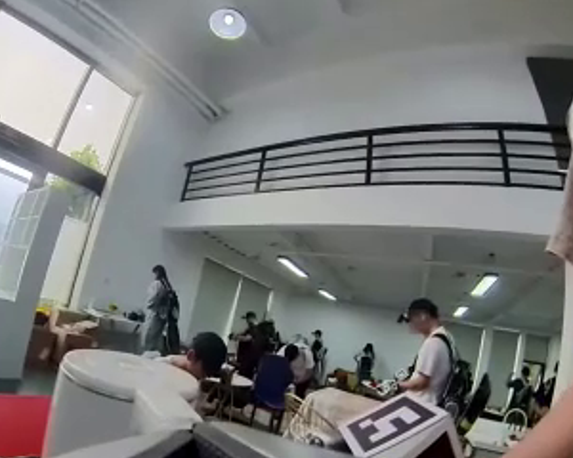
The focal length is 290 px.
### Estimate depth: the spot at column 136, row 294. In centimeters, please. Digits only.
335

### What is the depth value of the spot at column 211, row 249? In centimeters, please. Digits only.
471

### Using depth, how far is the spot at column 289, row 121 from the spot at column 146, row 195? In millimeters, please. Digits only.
2129

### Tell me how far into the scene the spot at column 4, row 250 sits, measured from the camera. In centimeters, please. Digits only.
184

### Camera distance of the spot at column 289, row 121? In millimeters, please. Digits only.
3891

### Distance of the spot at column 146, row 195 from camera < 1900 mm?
no

